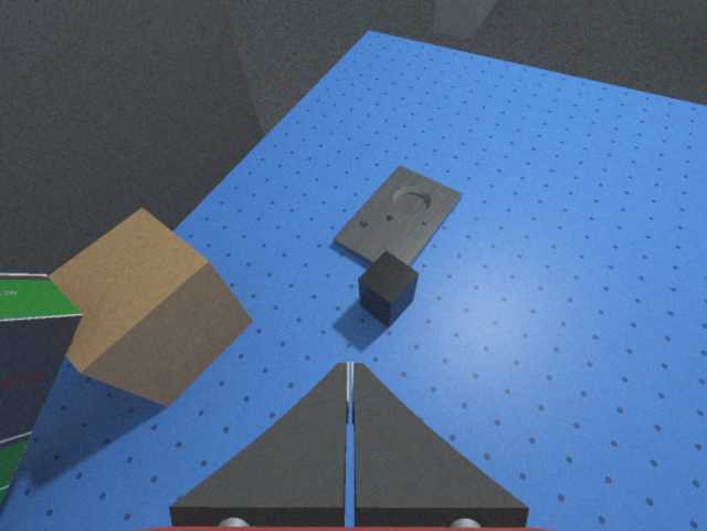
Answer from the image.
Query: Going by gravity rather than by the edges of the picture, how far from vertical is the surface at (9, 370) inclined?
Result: Roughly 0°.
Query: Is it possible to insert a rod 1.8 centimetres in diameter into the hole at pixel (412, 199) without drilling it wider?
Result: Yes.
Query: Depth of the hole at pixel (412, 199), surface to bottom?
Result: Roughly 0.9 centimetres.
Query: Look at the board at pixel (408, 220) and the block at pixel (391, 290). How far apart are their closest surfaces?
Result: Roughly 0.5 centimetres.
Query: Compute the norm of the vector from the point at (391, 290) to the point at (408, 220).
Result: Roughly 10.3 centimetres.
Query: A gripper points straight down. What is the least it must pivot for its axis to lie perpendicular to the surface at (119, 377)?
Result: Roughly 90°.
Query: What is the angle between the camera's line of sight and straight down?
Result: Roughly 32°.
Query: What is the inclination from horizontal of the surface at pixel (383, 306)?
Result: Roughly 90°.
